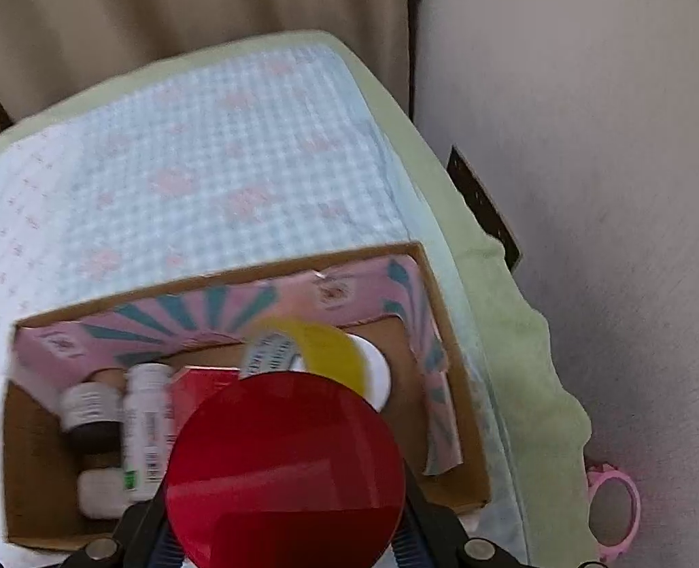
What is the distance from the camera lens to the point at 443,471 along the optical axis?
0.244m

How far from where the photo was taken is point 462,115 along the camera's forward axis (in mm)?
656

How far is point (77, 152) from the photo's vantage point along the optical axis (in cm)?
48.1

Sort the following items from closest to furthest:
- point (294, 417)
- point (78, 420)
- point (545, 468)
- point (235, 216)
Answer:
point (294, 417) < point (78, 420) < point (545, 468) < point (235, 216)

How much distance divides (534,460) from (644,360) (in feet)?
0.636

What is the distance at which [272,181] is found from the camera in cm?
42.3

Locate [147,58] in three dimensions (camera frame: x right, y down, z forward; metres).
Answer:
(-0.354, -0.452, 0.643)

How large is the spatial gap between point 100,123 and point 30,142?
5.65 inches

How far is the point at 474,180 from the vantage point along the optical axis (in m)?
0.685

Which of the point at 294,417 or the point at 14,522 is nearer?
the point at 294,417

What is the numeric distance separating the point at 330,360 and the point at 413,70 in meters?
0.730

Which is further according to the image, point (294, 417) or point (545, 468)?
point (545, 468)

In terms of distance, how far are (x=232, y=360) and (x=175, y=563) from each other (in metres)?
0.256

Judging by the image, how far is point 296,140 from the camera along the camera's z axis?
0.451 meters

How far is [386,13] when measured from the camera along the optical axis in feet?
2.076

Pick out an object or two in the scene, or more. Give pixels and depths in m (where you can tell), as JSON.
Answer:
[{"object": "red-lidded jar", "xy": [285, 488], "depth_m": 0.078}, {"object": "plain off-white wall", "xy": [627, 171]}, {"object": "bed", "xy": [219, 171], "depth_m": 0.437}, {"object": "cardboard box", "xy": [35, 443], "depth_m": 0.231}, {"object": "pink-framed hand mirror", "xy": [617, 511]}]

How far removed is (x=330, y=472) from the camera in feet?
0.269

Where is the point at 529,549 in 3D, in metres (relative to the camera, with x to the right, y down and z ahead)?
(0.148, 0.192, 0.251)
